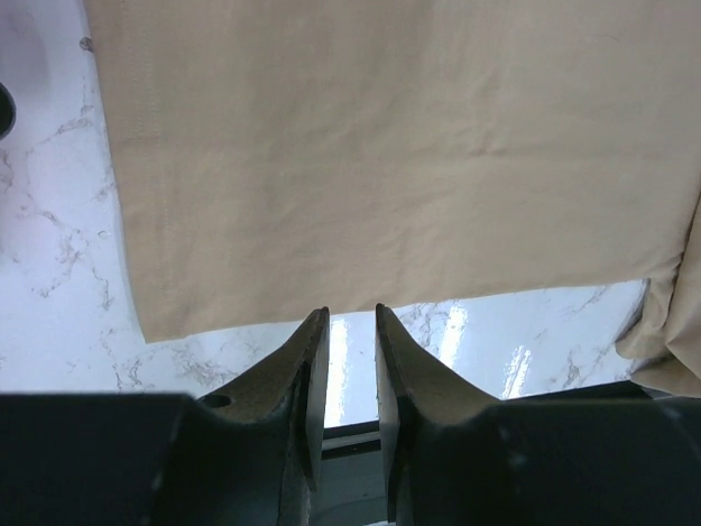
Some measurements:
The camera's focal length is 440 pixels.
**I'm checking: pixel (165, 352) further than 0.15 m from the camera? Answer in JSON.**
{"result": true}

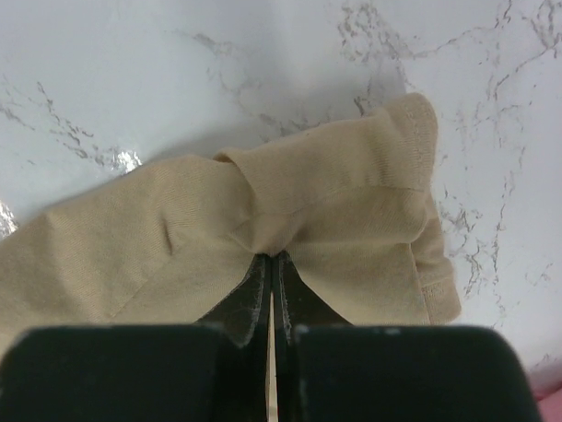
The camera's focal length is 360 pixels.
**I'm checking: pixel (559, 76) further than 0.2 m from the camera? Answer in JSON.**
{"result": false}

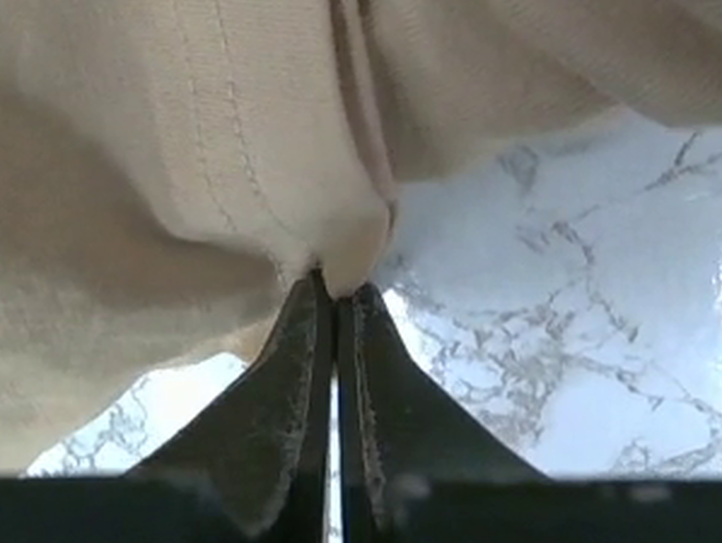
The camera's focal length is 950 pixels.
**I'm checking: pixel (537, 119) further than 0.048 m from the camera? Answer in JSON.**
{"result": true}

